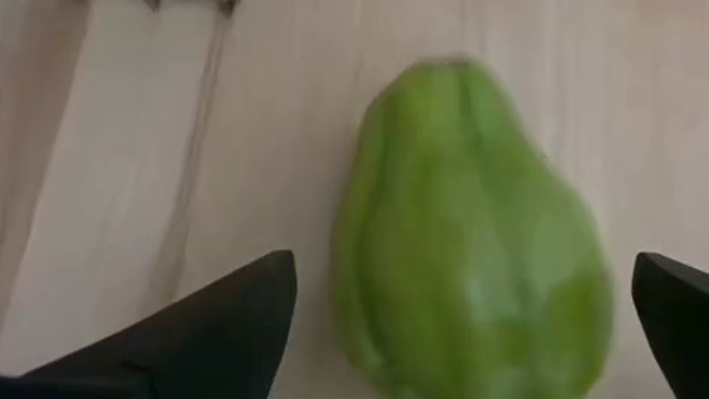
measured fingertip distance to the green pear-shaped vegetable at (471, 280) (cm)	0.7
